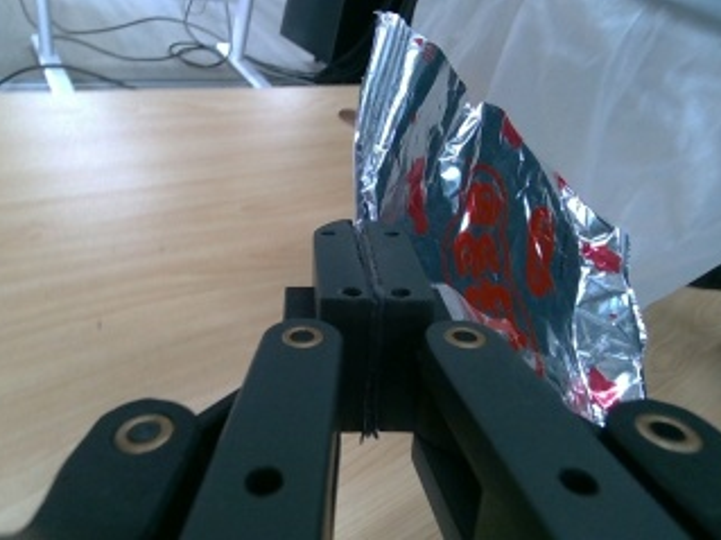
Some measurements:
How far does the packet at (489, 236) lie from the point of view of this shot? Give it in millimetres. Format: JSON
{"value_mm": 144}
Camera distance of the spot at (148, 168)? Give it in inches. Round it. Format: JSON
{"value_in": 16}
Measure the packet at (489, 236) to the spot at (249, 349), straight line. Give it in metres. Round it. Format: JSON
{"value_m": 0.21}
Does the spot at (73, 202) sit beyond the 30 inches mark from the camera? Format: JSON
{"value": false}
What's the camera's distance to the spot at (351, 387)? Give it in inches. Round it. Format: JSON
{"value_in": 4}
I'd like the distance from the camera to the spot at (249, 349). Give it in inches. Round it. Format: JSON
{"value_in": 12}
